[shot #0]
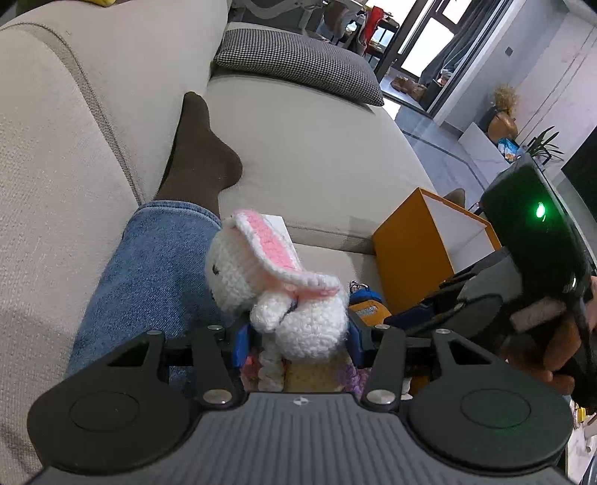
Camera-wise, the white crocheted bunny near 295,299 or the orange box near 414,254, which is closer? The white crocheted bunny
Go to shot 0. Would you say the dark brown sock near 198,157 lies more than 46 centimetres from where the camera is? No
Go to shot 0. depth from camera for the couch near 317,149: 54.8 centimetres
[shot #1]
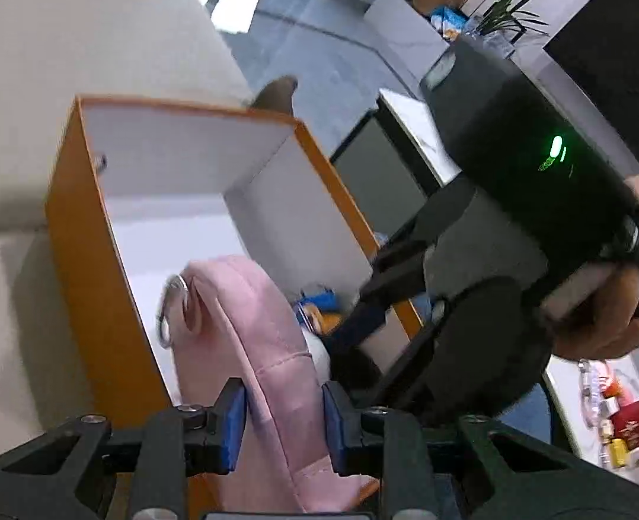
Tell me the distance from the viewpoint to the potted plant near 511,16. 211.9 centimetres
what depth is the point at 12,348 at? 25.2 centimetres
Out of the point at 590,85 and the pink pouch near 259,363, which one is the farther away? The point at 590,85
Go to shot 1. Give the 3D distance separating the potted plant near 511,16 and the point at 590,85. 62.2 centimetres
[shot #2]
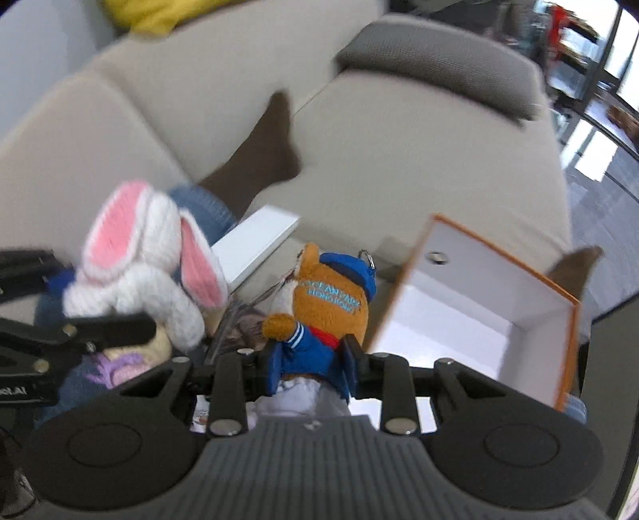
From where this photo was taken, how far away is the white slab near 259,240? 41.1 centimetres
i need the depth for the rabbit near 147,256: 16.0 centimetres
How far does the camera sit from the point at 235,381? 7.6 centimetres
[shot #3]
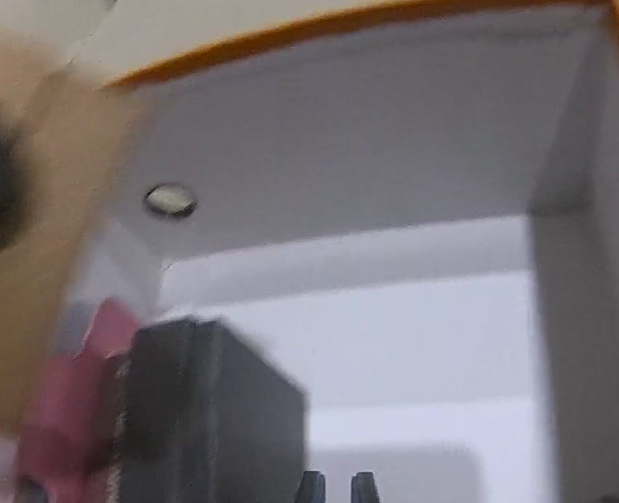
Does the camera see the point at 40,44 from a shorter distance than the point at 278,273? No
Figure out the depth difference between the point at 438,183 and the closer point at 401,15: 5.5 centimetres
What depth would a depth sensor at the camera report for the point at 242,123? 21.1 centimetres
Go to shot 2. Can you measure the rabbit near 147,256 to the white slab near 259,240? 25.4 centimetres
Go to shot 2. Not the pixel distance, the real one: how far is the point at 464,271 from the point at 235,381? 34.6 centimetres
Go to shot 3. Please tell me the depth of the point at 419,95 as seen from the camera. 19.7 centimetres
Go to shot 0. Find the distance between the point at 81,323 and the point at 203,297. 9.3 centimetres
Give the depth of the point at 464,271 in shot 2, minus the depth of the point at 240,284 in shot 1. 20.0 centimetres
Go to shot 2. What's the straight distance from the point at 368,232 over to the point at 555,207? 42.2 centimetres
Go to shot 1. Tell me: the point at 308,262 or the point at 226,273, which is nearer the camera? The point at 226,273
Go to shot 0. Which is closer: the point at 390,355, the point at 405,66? The point at 390,355
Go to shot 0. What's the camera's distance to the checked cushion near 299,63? 65.8 centimetres
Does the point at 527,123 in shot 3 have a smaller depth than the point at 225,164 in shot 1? Yes
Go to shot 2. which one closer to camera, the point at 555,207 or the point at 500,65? The point at 555,207
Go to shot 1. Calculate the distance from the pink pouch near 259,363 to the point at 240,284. 2.8 centimetres
